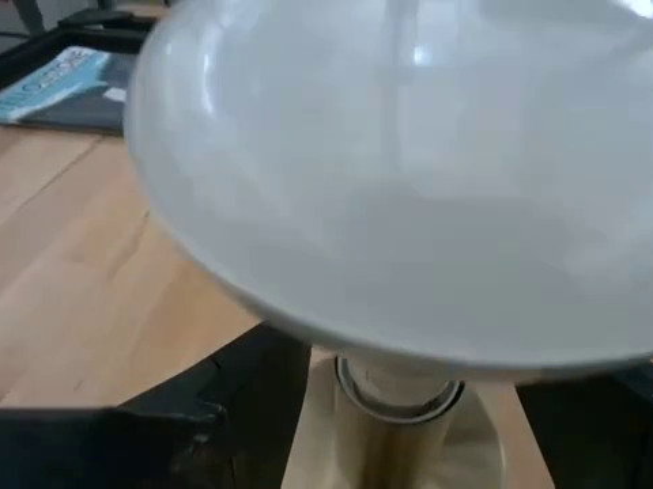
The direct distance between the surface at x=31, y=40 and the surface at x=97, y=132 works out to 20.2 centimetres.
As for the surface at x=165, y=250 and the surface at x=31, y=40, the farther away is the surface at x=31, y=40.
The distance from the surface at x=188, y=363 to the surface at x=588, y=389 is 19.8 centimetres.
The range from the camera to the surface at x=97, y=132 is 40.1 centimetres.
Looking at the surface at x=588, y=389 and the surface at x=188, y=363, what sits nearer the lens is the surface at x=588, y=389.
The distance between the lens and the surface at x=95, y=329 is 24.5 centimetres.
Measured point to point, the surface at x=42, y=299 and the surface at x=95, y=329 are 4.2 centimetres apart.
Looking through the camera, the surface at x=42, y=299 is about 26.1 centimetres away.
